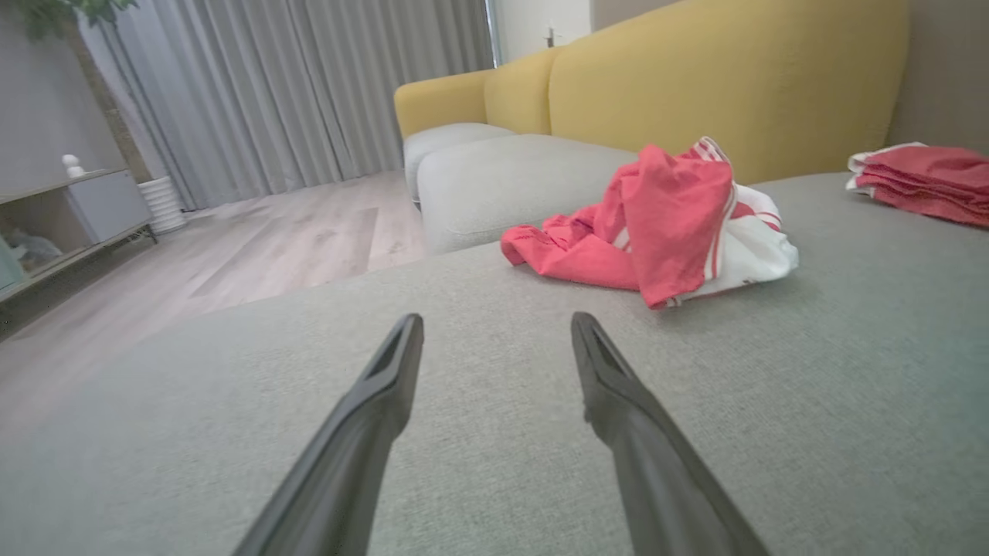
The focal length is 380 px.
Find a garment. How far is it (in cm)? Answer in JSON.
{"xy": [678, 240], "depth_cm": 24.6}
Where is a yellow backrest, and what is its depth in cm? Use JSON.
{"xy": [767, 74], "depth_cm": 61.9}
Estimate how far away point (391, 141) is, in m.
3.360
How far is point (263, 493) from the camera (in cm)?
19.1
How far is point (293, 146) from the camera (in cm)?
319.7
